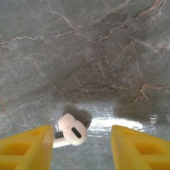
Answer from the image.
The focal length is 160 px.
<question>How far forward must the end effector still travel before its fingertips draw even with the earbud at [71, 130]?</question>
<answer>0.7 centimeters ahead.</answer>
